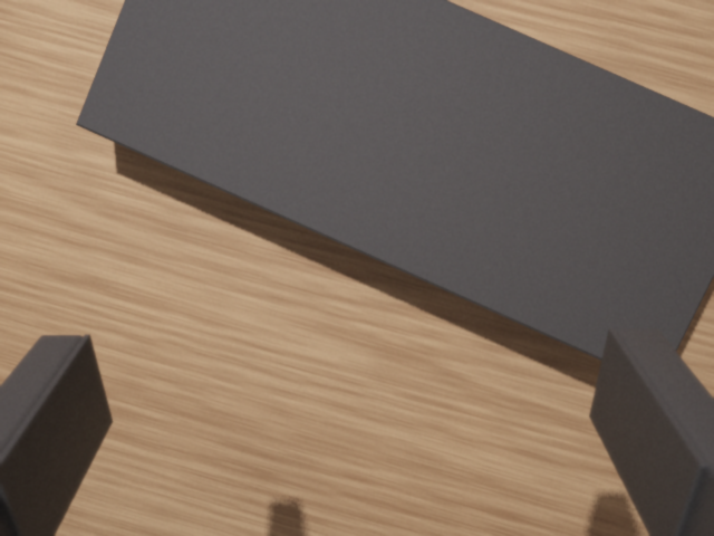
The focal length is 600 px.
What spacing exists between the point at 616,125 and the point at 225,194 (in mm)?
140

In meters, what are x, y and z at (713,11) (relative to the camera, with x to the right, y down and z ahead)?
(0.128, -0.092, 0.215)

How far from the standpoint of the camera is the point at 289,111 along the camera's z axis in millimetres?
197

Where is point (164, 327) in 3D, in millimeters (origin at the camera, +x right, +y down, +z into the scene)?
(-75, 23, 233)

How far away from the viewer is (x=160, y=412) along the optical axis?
23.5 cm

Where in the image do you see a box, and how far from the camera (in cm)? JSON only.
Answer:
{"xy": [430, 151], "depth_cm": 19.5}

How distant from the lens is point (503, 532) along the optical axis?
232mm

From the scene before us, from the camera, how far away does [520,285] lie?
19.7 centimetres

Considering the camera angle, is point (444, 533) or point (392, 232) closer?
point (392, 232)

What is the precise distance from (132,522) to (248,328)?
0.092 meters

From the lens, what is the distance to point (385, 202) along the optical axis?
0.197 m

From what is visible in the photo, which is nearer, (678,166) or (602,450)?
(678,166)

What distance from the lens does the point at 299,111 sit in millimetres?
196

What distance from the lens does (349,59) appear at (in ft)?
0.638

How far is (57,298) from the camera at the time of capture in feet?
0.769

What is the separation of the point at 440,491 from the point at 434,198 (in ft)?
0.380

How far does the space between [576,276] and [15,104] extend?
0.711 feet
